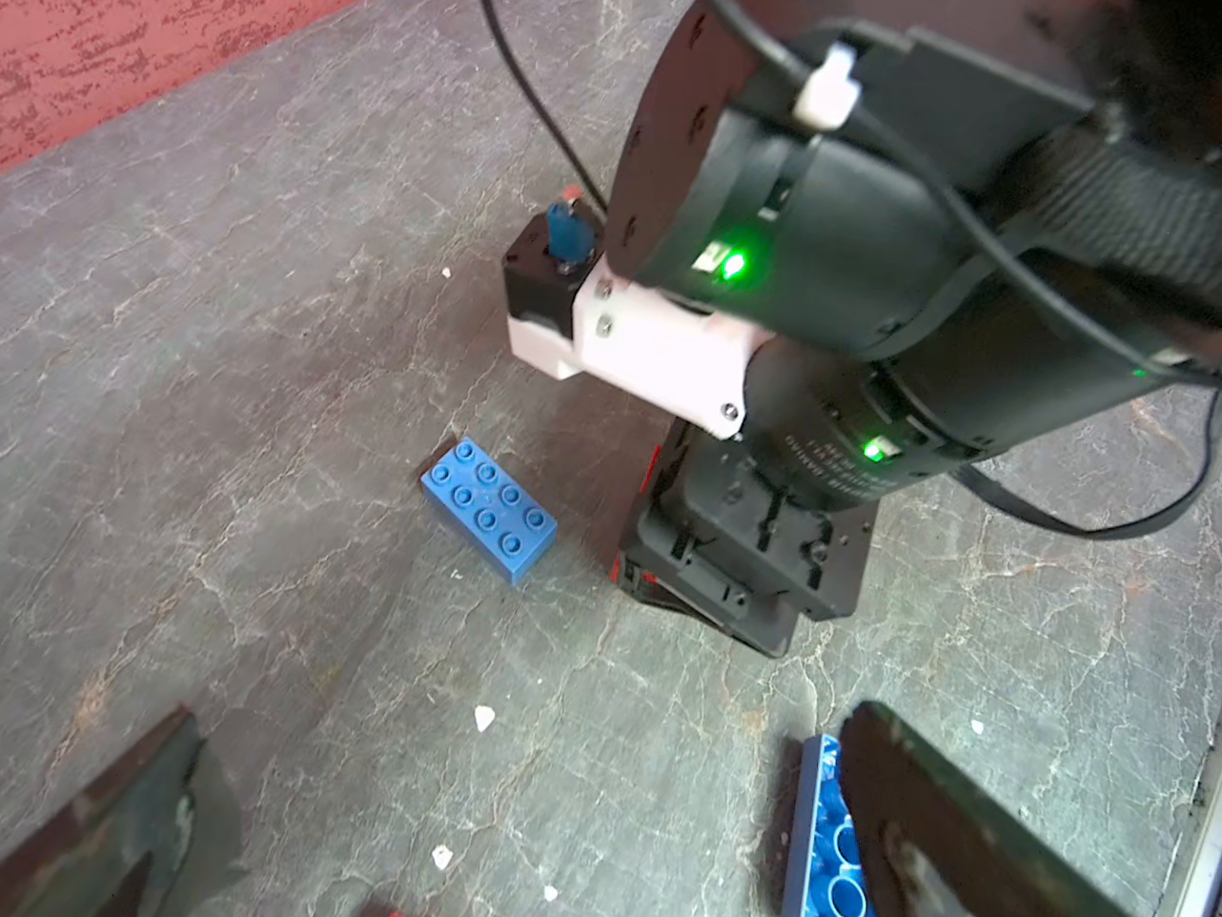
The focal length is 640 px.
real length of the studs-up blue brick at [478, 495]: 0.065 m
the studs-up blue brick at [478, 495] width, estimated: 0.032 m
